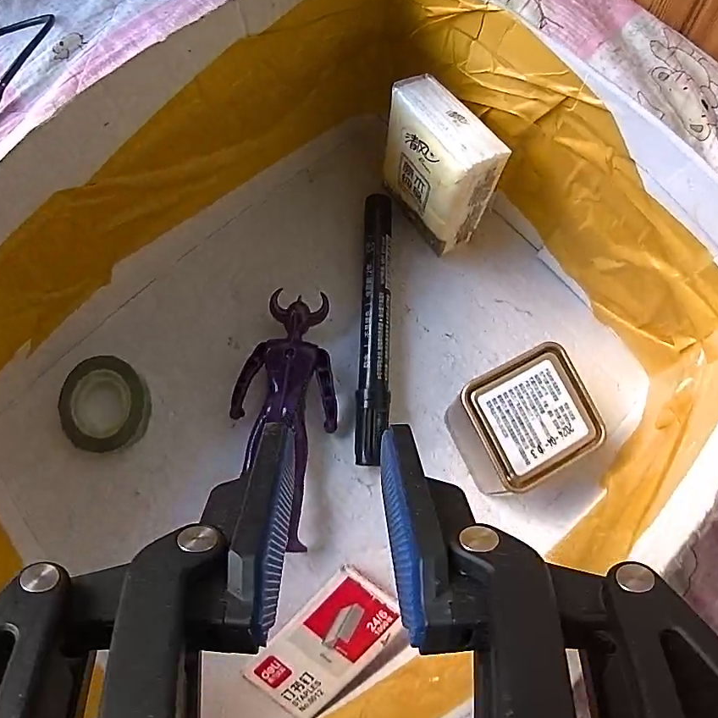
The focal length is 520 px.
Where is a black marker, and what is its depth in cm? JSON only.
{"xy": [374, 347], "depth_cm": 23.3}
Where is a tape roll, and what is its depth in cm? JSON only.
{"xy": [106, 401], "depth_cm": 23.5}
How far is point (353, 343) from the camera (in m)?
0.247
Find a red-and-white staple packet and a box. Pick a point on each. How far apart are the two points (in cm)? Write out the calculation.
Red-and-white staple packet: at (341, 631), depth ≈ 18.7 cm
Box: at (444, 164), depth ≈ 20.4 cm
Gap in the image plane ≈ 19.7 cm
Depth gap = 20.4 - 18.7 = 1.7 cm
Distance = √(gap in the image plane² + depth gap²) = √(19.7² + 1.7²) = 19.8 cm
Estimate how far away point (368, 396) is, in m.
0.225
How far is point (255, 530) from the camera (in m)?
0.081
